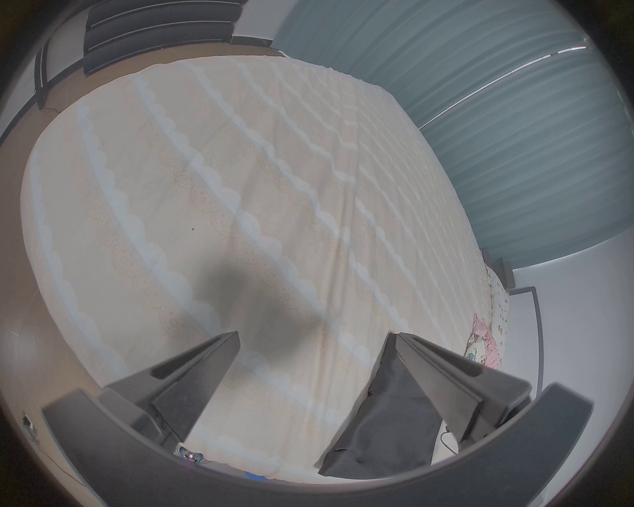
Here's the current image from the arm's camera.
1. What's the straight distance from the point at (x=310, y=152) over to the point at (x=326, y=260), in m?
0.142m
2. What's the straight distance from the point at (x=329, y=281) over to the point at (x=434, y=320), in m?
0.278m
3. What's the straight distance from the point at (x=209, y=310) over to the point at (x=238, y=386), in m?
0.061m
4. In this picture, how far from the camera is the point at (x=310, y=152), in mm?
203mm
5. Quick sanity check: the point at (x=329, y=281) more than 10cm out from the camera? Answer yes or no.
Yes
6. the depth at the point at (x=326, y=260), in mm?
173mm
